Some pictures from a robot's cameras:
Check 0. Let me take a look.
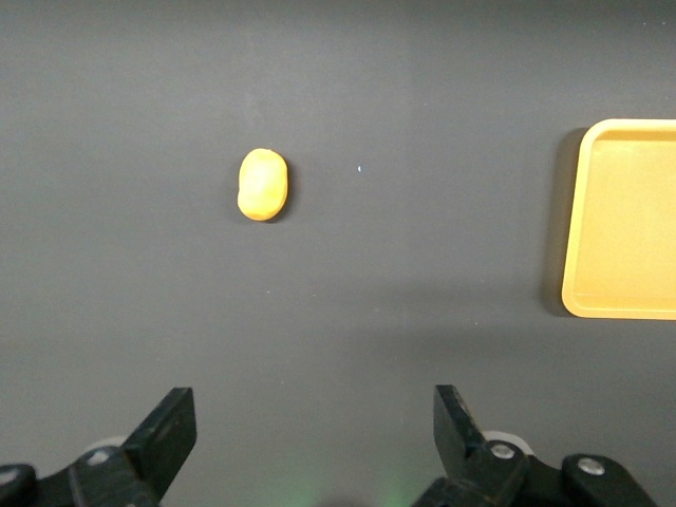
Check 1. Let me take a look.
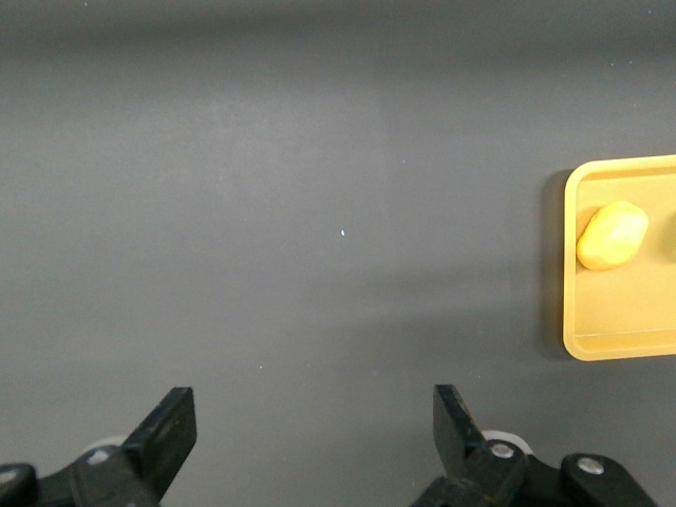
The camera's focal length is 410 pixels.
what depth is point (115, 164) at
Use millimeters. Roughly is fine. 524 mm
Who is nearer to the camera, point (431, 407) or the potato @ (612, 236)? the potato @ (612, 236)
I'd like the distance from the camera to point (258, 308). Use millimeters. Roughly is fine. 556 mm
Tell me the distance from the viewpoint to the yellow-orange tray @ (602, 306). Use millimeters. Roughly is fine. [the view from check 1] 559 mm
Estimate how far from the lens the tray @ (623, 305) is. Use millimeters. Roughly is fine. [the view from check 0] 572 mm
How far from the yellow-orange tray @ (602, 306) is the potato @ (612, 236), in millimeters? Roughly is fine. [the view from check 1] 122 mm
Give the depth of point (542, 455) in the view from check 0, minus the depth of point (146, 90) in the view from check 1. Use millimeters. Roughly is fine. 125 mm
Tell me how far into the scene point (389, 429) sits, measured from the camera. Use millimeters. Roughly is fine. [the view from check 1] 587 mm
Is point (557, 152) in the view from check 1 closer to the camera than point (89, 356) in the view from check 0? yes
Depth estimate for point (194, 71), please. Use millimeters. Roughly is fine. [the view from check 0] 544 mm
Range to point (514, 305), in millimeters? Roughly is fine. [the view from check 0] 591 mm
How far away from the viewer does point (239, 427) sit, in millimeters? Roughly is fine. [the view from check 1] 583 mm
